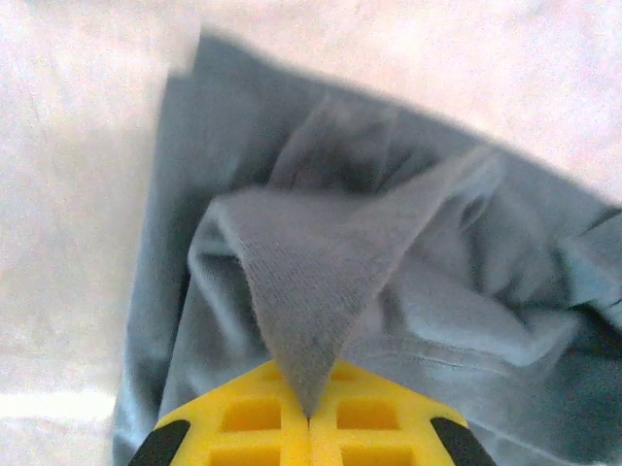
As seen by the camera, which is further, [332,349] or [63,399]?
[63,399]

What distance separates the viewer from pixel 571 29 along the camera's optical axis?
8.06 inches

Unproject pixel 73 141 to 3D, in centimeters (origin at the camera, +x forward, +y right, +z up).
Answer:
(11.4, -7.0, 2.8)

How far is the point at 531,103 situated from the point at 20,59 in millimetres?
221

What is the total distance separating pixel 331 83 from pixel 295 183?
0.138 feet

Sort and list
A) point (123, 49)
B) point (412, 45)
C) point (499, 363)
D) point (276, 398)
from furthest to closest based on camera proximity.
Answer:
point (499, 363), point (412, 45), point (123, 49), point (276, 398)

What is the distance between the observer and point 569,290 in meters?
0.226

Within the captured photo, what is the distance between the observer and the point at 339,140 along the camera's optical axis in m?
0.150

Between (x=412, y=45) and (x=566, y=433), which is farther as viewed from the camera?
(x=566, y=433)

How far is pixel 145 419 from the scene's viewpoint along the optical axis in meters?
0.131

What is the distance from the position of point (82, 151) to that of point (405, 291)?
132mm

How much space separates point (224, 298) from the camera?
0.416 ft

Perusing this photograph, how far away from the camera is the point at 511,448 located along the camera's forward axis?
21.8cm

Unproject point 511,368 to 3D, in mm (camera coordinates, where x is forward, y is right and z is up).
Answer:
(205, 112, -73)

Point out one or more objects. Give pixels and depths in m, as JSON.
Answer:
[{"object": "t-shirt", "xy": [408, 291], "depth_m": 0.166}]

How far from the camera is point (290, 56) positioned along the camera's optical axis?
0.456 ft

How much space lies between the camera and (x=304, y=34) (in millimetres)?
140

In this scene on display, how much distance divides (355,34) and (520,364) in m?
0.184
